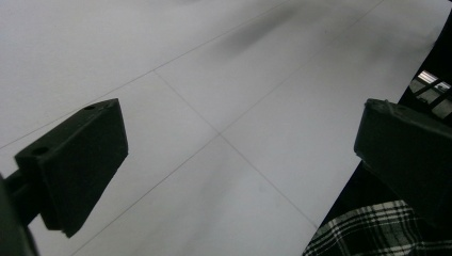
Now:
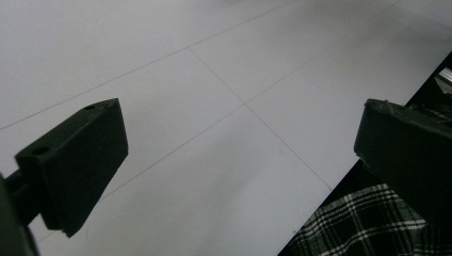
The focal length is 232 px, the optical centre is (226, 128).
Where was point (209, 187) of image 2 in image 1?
[181, 240]
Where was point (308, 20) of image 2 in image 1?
[284, 32]
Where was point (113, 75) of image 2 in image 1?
[65, 109]
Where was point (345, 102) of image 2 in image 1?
[326, 123]
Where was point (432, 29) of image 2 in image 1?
[405, 37]
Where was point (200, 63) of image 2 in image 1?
[168, 88]
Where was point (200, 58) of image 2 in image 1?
[168, 82]
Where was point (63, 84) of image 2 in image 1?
[0, 126]
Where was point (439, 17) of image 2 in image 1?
[411, 25]
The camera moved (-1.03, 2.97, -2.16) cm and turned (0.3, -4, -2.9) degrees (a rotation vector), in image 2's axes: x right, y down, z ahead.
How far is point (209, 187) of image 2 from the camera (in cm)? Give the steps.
In image 1: (181, 240)
Lens distortion: small
With the camera's turn undone = (181, 240) rotated by (-0.3, 4, 2.9) degrees = (192, 238)
Shift in y = 238 - 187 = 51 px
Pixels from centre = 238 - 128 = 110 px
Depth = (focal length × move down - pixels from centre × move ahead) / shift = (232 × 2.97 - 110 × (-2.16)) / 51 = (689.04 - (-237.6)) / 51 = 926.64 / 51 = 18.2 cm
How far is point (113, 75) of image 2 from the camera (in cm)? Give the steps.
In image 1: (65, 109)
Lens distortion: small
With the camera's turn undone = (65, 109) rotated by (-0.3, 4, 2.9) degrees = (89, 104)
Shift in y = 104 - 75 = 29 px
Pixels from centre = 104 - 128 = -24 px
Depth = (focal length × move down - pixels from centre × move ahead) / shift = (232 × 2.97 - (-24) × (-2.16)) / 29 = (689.04 - 51.84) / 29 = 637.2 / 29 = 22.0 cm
